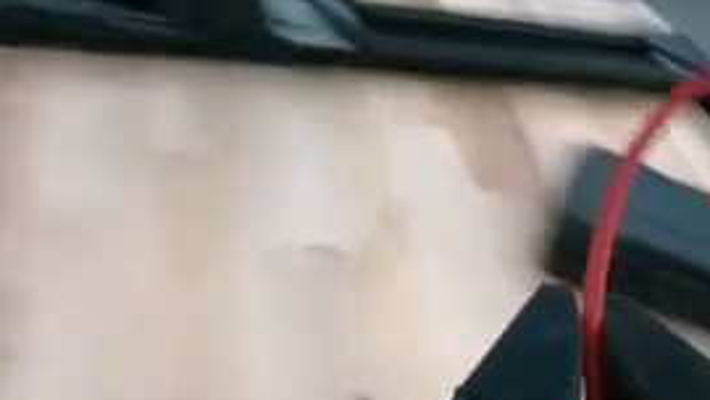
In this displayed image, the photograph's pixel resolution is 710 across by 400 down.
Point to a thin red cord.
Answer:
(603, 259)

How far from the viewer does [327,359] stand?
0.374 metres

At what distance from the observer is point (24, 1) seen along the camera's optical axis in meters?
0.515

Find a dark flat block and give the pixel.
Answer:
(695, 261)

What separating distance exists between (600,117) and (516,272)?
19.6 cm

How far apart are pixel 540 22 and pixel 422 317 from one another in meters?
0.338

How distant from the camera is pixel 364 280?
41.8 centimetres

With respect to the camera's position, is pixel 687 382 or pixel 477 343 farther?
pixel 477 343

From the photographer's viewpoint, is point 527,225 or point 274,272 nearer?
point 274,272

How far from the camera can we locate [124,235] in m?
0.415

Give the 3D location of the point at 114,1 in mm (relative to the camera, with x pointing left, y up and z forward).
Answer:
(144, 122, 552)

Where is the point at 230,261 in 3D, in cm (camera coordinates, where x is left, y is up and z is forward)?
(5.6, -2.9, 41.4)

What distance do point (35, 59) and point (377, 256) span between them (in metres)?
0.234

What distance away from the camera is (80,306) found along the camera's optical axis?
0.379 metres

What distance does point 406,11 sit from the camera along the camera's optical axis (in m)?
0.618

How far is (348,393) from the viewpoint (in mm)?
362

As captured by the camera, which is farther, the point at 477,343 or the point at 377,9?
the point at 377,9

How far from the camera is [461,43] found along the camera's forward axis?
0.599 m

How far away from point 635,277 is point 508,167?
0.122m
